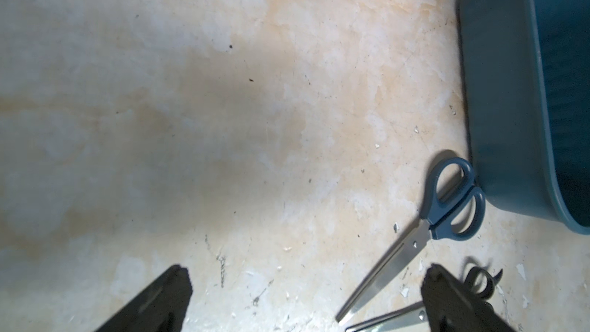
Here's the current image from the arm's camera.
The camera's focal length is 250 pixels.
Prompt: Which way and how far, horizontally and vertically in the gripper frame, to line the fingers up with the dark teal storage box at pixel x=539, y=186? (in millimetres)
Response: Right: 169 mm and down: 25 mm

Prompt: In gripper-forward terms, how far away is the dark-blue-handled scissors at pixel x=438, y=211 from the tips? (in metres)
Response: 0.092 m

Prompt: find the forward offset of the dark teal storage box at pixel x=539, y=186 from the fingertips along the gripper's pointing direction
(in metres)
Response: 0.085 m

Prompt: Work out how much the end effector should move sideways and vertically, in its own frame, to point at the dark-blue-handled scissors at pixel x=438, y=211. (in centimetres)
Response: Right: 10.4 cm and down: 5.4 cm

